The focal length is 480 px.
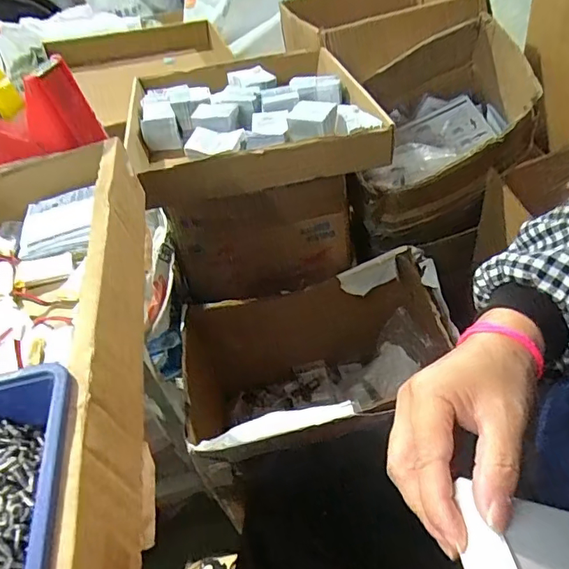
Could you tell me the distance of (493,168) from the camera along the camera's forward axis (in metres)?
0.805

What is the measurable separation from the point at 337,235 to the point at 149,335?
0.365m

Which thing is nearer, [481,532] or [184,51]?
[481,532]

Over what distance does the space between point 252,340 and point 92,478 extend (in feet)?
2.367

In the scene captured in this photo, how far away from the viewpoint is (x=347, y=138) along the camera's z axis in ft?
2.116

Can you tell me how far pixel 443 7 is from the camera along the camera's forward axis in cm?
90.7

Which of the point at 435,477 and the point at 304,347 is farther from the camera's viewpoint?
the point at 304,347

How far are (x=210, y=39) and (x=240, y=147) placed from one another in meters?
0.693

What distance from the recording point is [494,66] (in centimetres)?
88.5

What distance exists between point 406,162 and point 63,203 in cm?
61.6

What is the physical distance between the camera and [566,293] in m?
0.289

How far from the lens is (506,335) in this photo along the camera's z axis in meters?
0.283

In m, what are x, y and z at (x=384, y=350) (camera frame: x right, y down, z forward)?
(0.189, 0.125, 0.918)

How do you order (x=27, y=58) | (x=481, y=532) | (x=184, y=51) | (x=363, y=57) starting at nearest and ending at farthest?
1. (x=481, y=532)
2. (x=363, y=57)
3. (x=184, y=51)
4. (x=27, y=58)

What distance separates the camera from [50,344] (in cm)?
28.8

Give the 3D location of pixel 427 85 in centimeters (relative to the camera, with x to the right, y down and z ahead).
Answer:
(28.1, -39.0, 95.1)

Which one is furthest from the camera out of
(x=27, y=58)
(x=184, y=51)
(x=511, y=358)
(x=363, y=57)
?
(x=27, y=58)

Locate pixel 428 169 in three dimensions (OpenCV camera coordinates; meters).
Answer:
(0.237, -0.188, 0.795)

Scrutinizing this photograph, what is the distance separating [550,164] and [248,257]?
51.2 centimetres

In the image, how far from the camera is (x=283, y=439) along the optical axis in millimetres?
654

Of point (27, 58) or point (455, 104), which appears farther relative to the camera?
point (27, 58)

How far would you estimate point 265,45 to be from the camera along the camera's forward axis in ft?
4.278

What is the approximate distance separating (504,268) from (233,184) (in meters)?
0.408
